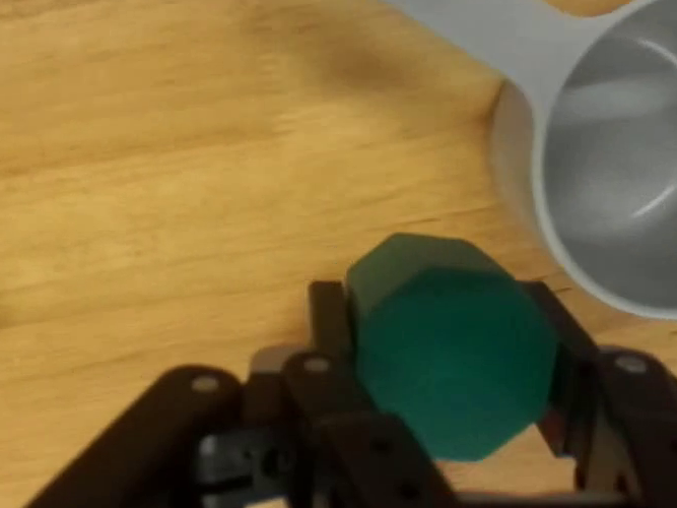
Compare the depth of point column 612, row 384 and point column 675, row 6. Which is farther? Reply in plain English. Between point column 612, row 384 and point column 675, row 6, the greater distance from the camera belongs to point column 675, row 6.
Point column 259, row 464 vs the green block located at column 450, row 351: is the first one nearer the camera? yes
Point column 403, row 173 is how far from the camera? Reply in plain English. The camera sees point column 403, row 173 at a depth of 24 cm.
Is point column 390, row 451 less than 20 cm from the camera? yes
Is point column 579, row 422 more in the foreground than point column 118, row 93? yes
How far off is point column 118, row 93 from the green block located at column 450, row 351? Reply in plain English. The estimated distance from point column 118, row 93 to the green block located at column 450, row 351 is 14 cm.
